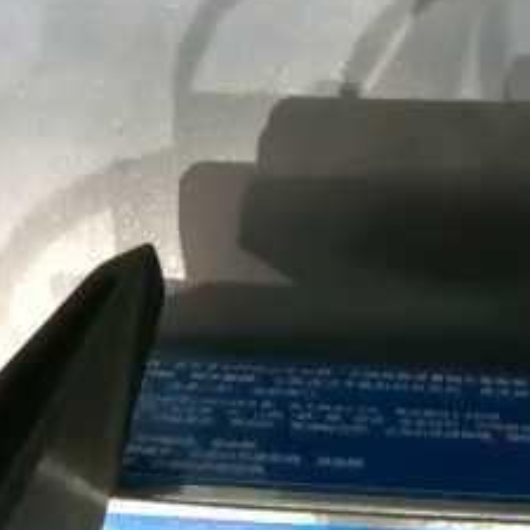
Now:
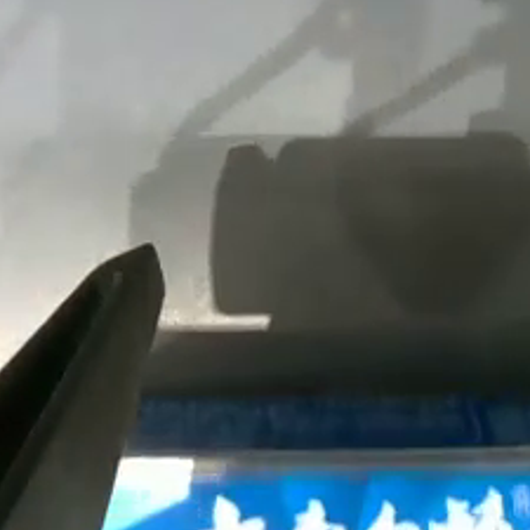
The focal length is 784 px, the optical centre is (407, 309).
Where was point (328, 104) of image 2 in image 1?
[364, 23]
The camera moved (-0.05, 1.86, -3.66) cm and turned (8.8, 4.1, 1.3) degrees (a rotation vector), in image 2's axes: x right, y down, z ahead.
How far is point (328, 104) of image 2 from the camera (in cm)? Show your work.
In image 1: (364, 23)
Lens distortion: small
With the camera's turn undone = (364, 23) rotated by (-8.8, -4.1, -1.3) degrees = (305, 153)
Parallax in y = 153 - 104 = 49 px
Pixels from centre = 153 - 309 = -156 px
Depth = (focal length * move down - pixels from centre * move ahead) / parallax = (784 * 1.86 - (-156) * (-3.66)) / 49 = (1458.24 - 570.96) / 49 = 887.28 / 49 = 18.1 cm
